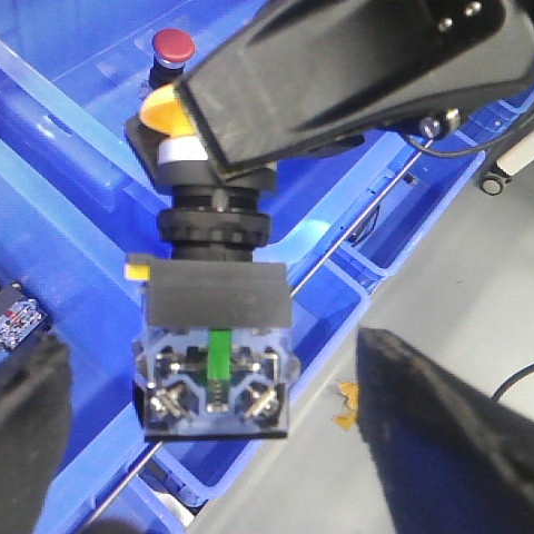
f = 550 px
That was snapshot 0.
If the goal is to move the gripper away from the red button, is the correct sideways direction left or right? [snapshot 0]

Right.

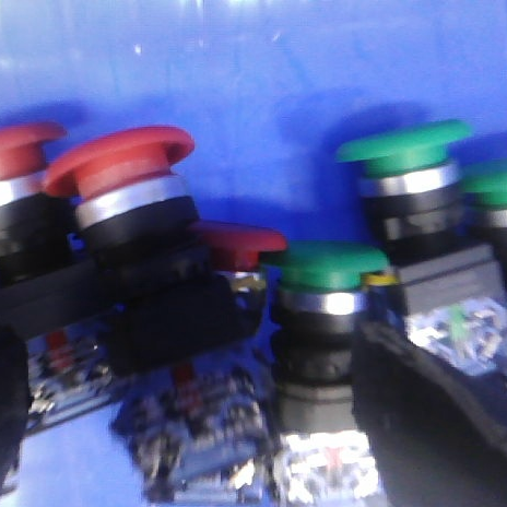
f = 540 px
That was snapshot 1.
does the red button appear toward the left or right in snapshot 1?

Left.

